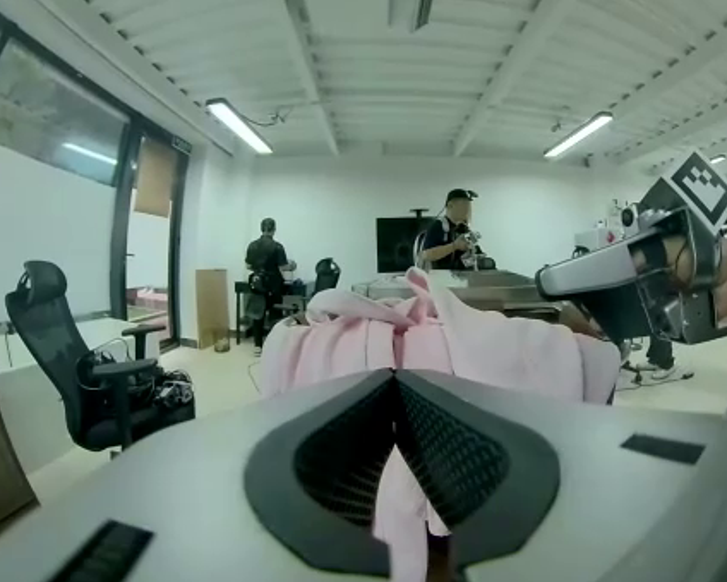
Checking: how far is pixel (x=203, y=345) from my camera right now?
~10.9 feet
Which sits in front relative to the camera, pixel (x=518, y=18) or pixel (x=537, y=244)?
pixel (x=518, y=18)
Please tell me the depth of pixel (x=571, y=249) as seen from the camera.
~11.5 feet
